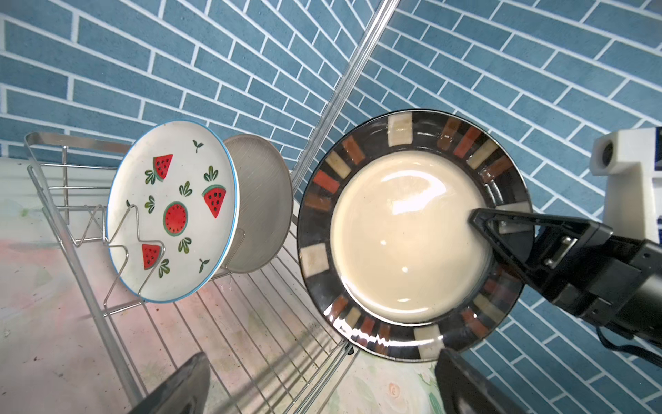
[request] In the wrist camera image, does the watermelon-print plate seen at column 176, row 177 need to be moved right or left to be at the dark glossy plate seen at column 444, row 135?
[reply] right
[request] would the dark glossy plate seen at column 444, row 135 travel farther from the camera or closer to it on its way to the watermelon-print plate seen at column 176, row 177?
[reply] farther
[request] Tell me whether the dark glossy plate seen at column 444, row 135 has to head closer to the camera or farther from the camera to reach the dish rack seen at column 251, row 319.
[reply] farther
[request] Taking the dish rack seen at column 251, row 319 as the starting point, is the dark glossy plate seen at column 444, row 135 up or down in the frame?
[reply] up
